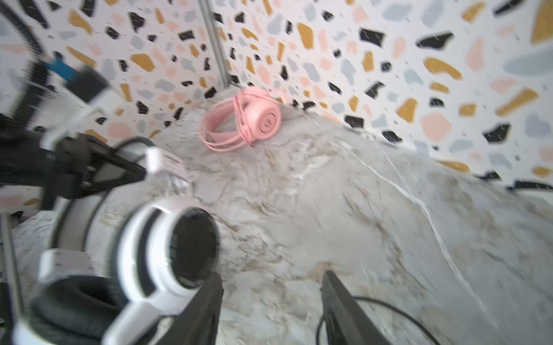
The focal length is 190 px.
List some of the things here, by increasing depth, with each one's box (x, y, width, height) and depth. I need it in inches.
- white and black headphones: [12, 146, 208, 199]; 5.8 in
- pink headphones: [198, 87, 83, 65]; 18.5 in

